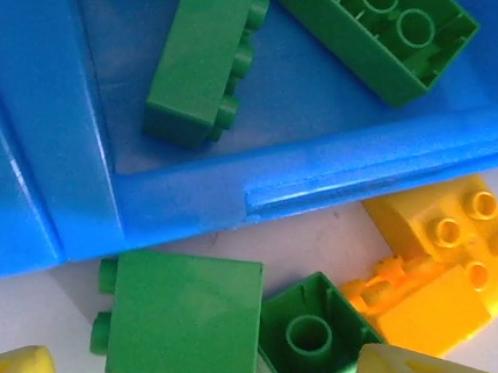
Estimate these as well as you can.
In pixel coordinates, is x of the green brick at (315, 334) minus x of the green lego at (209, 54) negative or positive?
Options: negative | positive
positive
Answer false or true: the green brick at (315, 334) is to the right of the green lego at (209, 54).
Options: false | true
true
